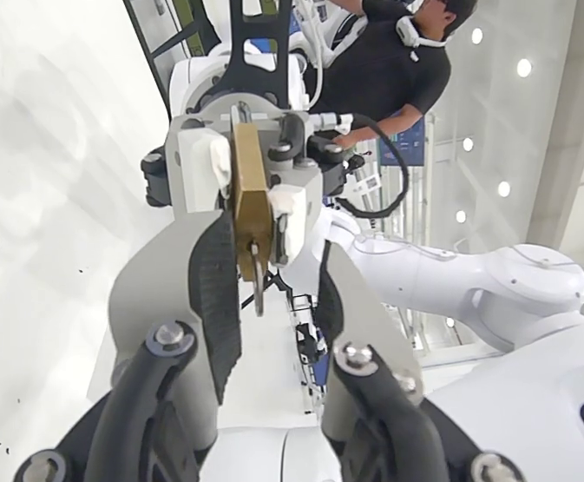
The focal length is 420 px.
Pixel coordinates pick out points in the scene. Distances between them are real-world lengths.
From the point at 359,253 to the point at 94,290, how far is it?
13.70 inches

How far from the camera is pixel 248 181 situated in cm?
12.0

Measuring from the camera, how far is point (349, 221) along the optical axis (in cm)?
58.4

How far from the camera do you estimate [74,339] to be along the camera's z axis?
1.072 ft

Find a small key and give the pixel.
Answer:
[256,275]

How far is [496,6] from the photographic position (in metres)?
4.652

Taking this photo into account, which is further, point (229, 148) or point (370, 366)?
point (229, 148)

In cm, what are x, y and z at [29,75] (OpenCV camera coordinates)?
(-21.4, -13.6, 32.9)

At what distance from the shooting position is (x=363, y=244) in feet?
1.930

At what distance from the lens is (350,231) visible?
0.585m

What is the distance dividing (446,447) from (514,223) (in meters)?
5.847

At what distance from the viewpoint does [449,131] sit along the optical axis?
19.250ft

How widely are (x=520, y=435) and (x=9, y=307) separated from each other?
1.307 feet

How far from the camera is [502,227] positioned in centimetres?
538.1

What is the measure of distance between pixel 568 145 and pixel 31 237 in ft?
16.464

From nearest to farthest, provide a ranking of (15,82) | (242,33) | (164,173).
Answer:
(164,173) < (242,33) < (15,82)

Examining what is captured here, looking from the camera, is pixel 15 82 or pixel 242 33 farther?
pixel 15 82

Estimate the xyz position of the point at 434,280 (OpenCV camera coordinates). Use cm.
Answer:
(18.9, 5.2, 55.3)
